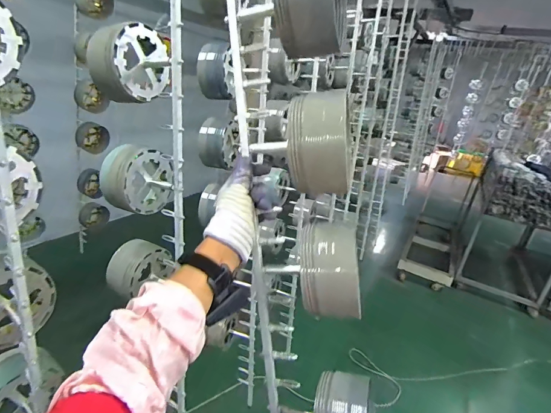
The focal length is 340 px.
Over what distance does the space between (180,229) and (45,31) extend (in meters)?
1.646

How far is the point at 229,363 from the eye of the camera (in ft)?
5.525

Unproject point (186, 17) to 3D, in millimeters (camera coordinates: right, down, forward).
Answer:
(-219, -460, 811)

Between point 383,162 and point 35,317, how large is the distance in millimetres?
2173

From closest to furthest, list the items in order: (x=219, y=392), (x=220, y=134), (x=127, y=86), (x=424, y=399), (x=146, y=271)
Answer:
(x=127, y=86), (x=146, y=271), (x=220, y=134), (x=219, y=392), (x=424, y=399)

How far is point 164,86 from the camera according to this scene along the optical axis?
25.38 inches

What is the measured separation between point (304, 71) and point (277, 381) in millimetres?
934

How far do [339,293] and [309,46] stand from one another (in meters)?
0.317

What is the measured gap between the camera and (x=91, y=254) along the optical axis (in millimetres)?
1800

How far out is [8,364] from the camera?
51.9 centimetres

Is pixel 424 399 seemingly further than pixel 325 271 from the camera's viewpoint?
Yes

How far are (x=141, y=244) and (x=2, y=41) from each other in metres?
0.442

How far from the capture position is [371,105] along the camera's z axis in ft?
5.771

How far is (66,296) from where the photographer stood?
5.578ft

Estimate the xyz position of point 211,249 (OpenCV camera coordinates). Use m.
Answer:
(-0.088, 0.058, 0.451)

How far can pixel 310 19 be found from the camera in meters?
0.411

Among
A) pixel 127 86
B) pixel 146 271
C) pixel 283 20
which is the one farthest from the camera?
pixel 146 271

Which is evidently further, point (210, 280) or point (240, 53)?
point (240, 53)

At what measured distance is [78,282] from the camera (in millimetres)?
1745

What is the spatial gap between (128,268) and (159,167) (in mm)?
216

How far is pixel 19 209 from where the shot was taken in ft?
1.481

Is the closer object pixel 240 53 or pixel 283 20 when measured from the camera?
pixel 283 20

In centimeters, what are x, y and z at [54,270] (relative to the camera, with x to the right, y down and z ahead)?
(-117.6, 33.7, 169.9)
